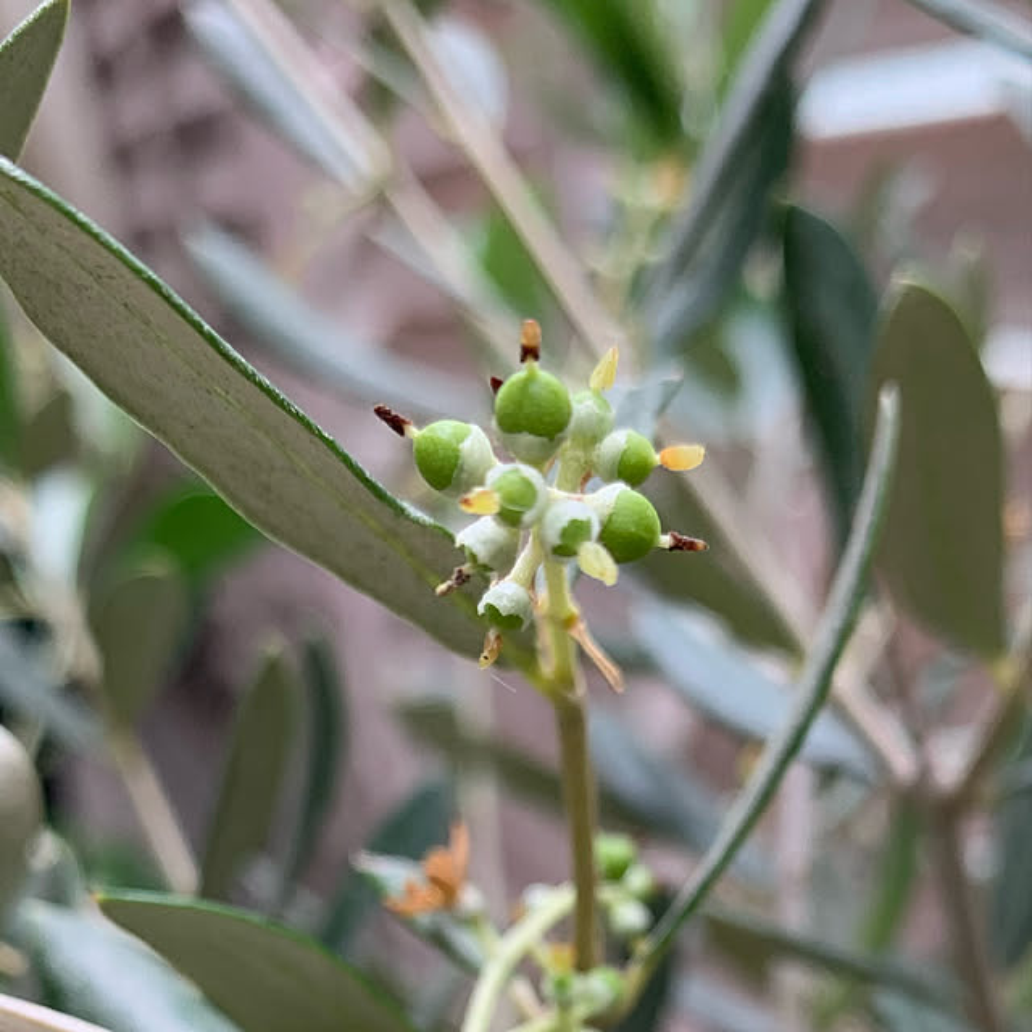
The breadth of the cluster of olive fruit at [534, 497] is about 1 inch.
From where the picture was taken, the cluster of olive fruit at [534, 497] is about 4 inches away.
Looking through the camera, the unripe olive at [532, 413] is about 4 inches away.
